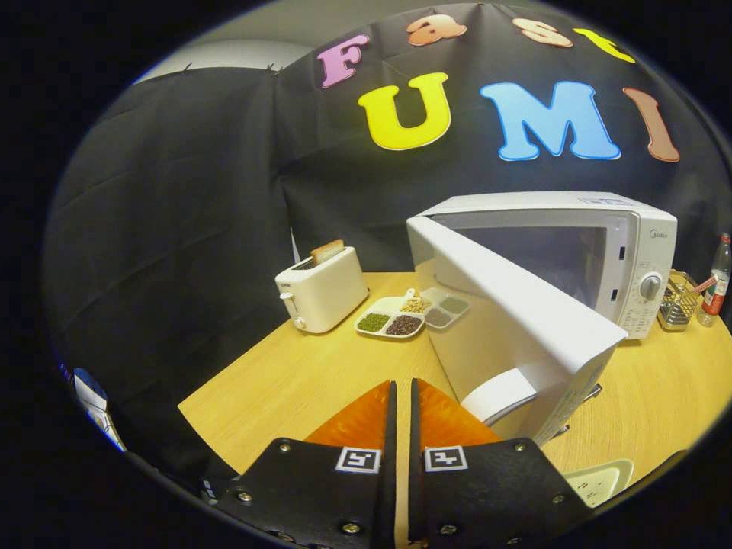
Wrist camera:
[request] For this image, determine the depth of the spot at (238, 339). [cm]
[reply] Approximately 83.2 centimeters.
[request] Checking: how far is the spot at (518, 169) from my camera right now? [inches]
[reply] Approximately 20.5 inches.
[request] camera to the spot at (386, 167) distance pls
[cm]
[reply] Approximately 71.5 centimeters.
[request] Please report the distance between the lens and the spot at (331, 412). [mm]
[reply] Approximately 322 millimeters.
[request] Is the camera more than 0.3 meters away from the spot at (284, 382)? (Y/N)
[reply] Y.
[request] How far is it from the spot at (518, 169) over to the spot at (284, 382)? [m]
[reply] Approximately 0.798 meters.
